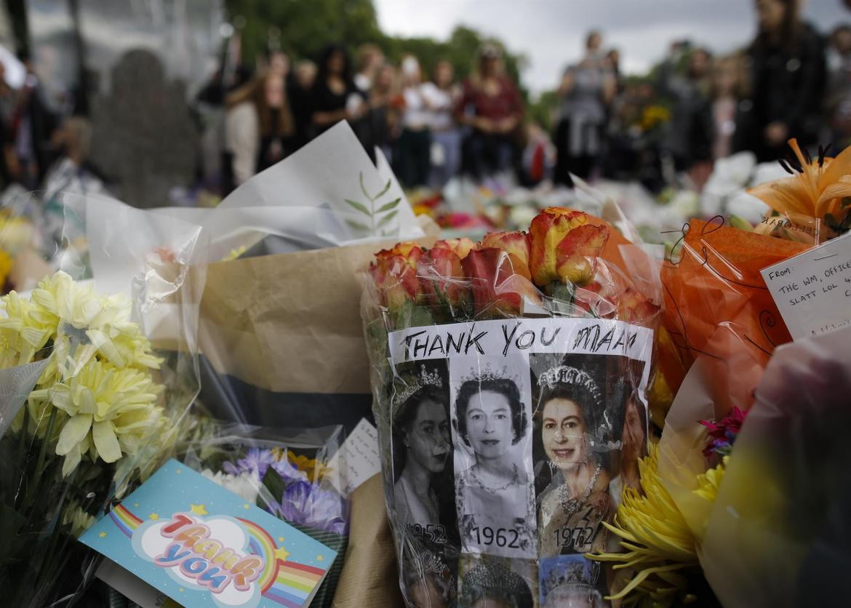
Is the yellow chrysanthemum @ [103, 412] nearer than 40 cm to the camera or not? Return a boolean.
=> False
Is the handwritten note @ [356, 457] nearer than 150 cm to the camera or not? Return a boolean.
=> True
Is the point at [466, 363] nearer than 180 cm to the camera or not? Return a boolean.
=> True
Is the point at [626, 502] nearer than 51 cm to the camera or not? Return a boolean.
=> False
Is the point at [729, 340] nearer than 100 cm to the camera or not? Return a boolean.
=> True
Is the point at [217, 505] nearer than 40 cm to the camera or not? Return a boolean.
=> False
